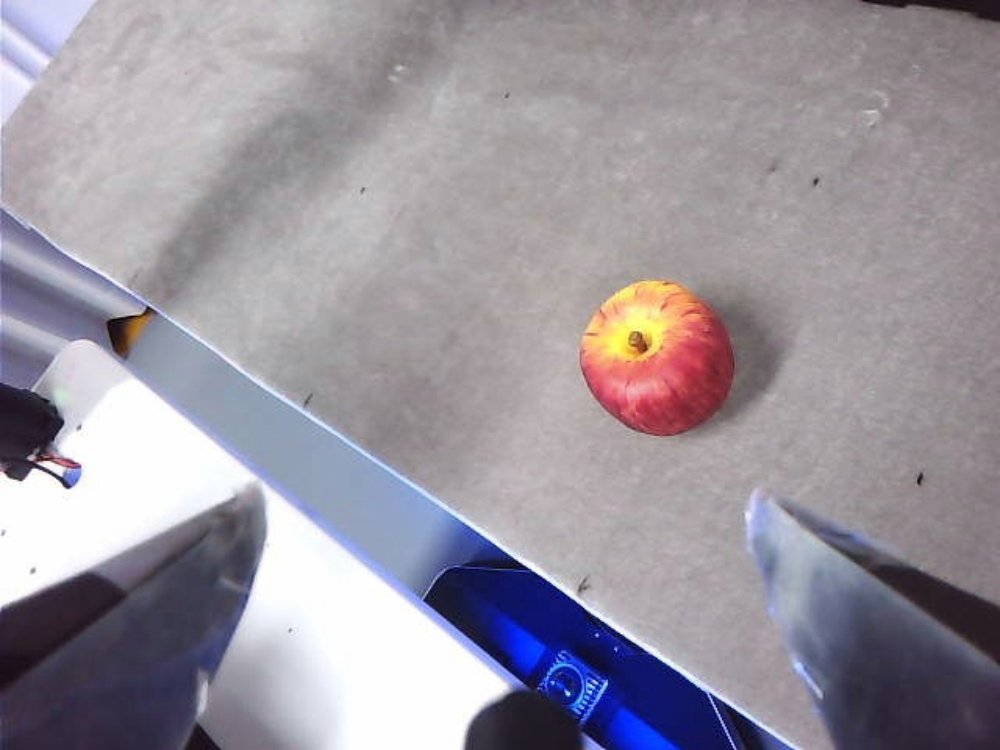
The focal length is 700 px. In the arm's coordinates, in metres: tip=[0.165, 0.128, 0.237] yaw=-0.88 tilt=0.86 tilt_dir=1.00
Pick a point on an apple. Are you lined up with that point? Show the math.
Apple: pixel (657, 357)
Spot straight below the gripper: (671, 625)
Offset right in the image ≈ 0.012 m
Offset up in the image ≈ 0.106 m
Image right, in the arm's axes = (cos(yaw), sin(yaw)) = (cos(-0.88), sin(-0.88)) = (0.637, -0.771)
Image up, in the arm's axes = (-sin(yaw), cos(yaw)) = (0.771, 0.637)
Move = offset right × image right + offset up × image up = 0.012 × (0.637, -0.771) + 0.106 × (0.771, 0.637) = (0.089, 0.058) m
Target = tip + move = (0.165, 0.128) + (0.089, 0.058) = (0.254, 0.186) m
Distance to move = √(0.089² + 0.058²) = 0.106 m
Lined up (within 0.02 m)? 0.106 ≥ 0.02, so no
